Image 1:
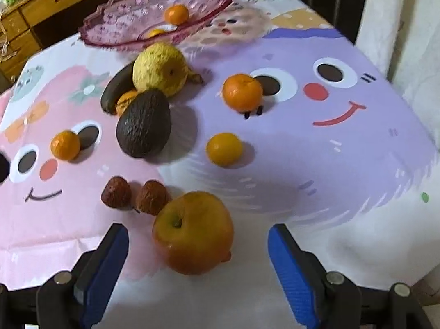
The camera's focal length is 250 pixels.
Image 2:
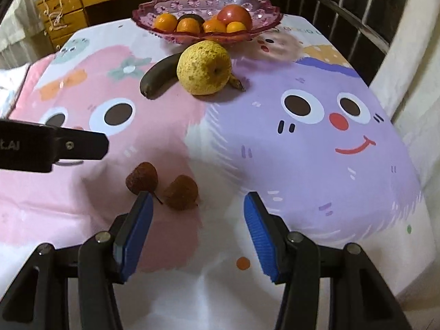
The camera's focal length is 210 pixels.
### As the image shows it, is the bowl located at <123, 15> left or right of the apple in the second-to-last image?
left

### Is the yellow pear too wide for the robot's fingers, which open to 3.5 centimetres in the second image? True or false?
true

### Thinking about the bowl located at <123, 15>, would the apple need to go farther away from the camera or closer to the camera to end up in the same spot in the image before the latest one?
farther

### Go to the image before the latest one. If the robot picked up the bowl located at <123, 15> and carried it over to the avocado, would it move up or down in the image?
down

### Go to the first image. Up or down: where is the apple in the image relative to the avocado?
down

